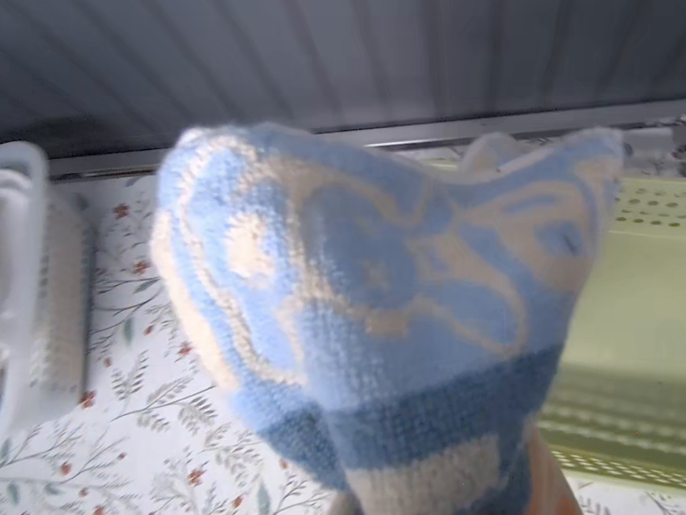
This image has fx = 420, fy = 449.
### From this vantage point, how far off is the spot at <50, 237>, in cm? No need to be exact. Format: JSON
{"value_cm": 45}

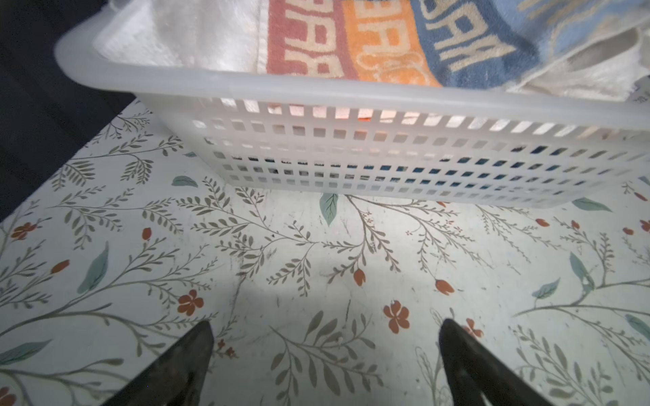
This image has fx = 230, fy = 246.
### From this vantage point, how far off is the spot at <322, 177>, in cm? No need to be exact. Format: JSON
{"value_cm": 16}

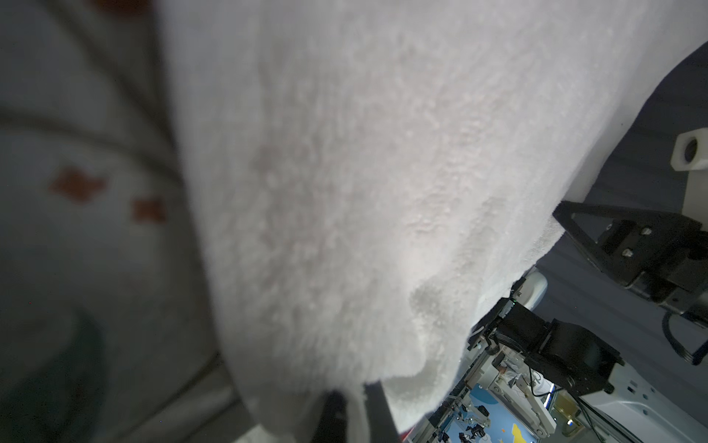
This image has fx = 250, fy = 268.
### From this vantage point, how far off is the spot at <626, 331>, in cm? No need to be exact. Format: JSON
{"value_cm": 56}

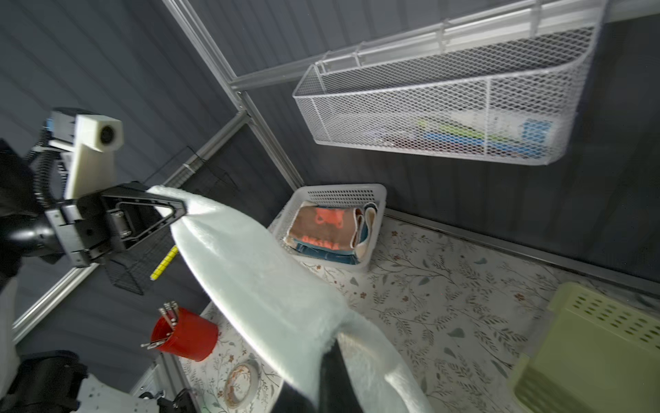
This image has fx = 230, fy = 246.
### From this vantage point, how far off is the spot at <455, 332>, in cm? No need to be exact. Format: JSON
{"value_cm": 48}

